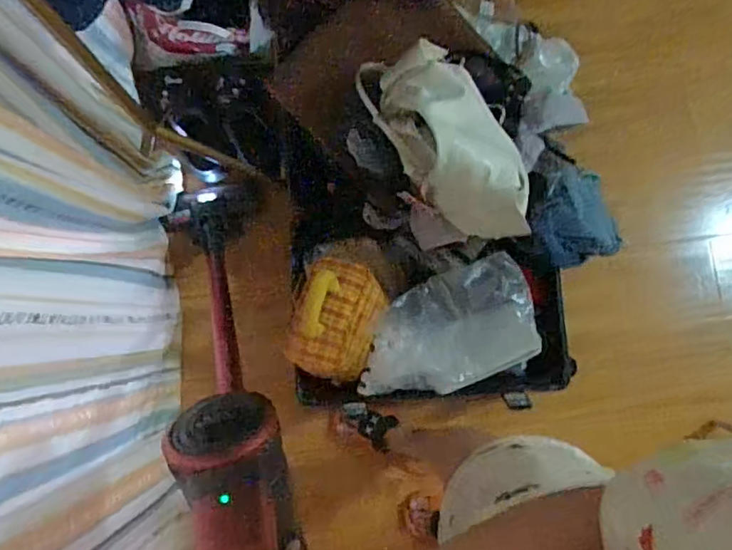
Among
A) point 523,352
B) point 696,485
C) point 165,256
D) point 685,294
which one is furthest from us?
point 685,294

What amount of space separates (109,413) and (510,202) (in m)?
0.782

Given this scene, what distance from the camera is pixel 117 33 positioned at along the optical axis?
1.140 metres

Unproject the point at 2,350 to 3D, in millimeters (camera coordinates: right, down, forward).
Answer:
(-449, 94, 701)

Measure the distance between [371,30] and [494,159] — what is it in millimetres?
403

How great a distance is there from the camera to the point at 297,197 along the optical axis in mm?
1253

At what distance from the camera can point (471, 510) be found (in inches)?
23.53

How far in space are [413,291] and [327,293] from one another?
163 millimetres

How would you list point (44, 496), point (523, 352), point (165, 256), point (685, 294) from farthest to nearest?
point (685, 294), point (165, 256), point (523, 352), point (44, 496)

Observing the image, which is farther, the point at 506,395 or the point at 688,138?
the point at 688,138

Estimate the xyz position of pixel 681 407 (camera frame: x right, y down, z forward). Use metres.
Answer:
(0.705, 0.296, 1.266)

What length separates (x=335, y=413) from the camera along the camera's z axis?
125.8 cm

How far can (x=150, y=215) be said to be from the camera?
1.136 m

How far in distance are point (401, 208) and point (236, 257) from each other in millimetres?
417

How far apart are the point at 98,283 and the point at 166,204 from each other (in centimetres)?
22.3

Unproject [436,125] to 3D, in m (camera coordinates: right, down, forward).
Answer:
(0.112, -0.238, 0.907)

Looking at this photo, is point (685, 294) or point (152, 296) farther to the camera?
point (685, 294)

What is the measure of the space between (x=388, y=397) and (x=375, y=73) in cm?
66.2

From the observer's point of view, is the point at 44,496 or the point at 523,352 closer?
the point at 44,496

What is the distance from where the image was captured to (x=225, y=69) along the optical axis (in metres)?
1.228

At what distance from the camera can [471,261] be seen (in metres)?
1.071

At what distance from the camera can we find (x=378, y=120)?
106.5 centimetres

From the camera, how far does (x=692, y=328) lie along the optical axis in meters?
1.398
